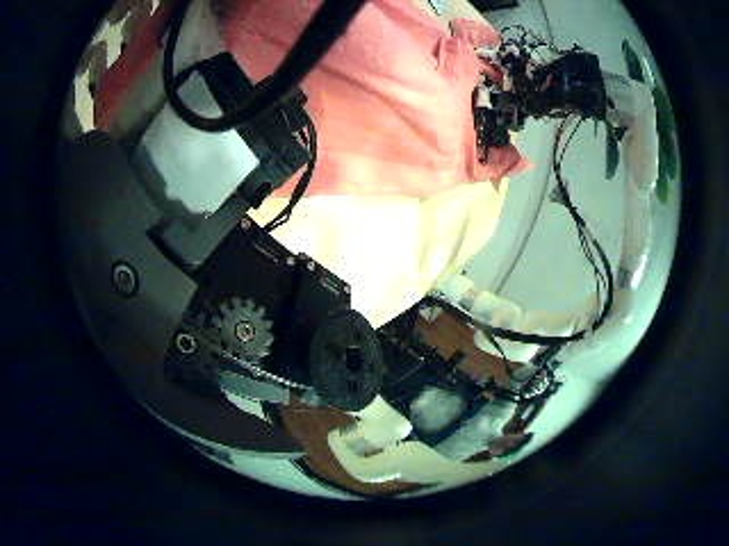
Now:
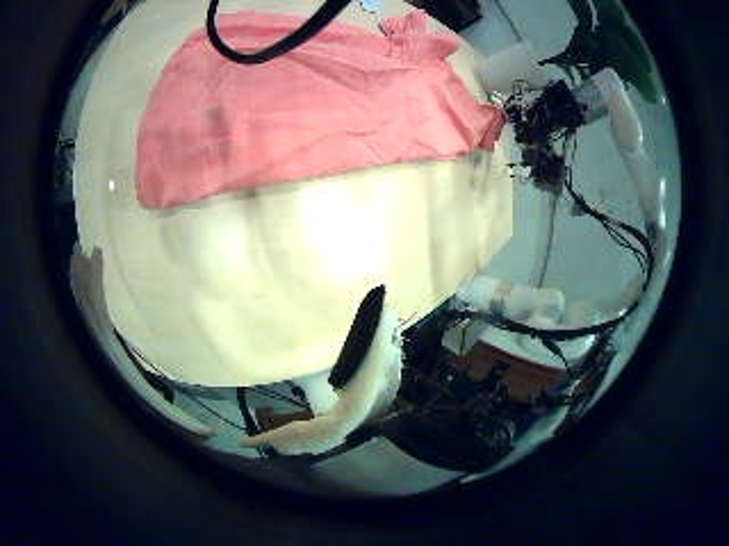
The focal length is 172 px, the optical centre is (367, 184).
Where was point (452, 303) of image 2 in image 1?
[430, 290]
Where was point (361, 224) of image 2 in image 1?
[375, 260]
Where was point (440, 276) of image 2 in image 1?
[427, 279]
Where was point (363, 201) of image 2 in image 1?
[380, 244]
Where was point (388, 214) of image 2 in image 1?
[398, 248]
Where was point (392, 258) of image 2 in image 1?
[394, 276]
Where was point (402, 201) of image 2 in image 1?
[411, 235]
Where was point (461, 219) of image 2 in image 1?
[454, 236]
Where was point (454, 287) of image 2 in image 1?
[435, 284]
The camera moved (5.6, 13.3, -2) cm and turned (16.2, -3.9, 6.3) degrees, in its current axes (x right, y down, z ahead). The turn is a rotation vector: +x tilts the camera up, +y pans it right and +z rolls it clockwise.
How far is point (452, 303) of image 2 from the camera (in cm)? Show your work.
Match in image 1: (430, 290)
Lens distortion: too large to triangulate
Depth ≈ 42.0 cm
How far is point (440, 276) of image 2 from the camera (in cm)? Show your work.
Match in image 1: (427, 279)
Lens distortion: too large to triangulate
Depth ≈ 32.9 cm
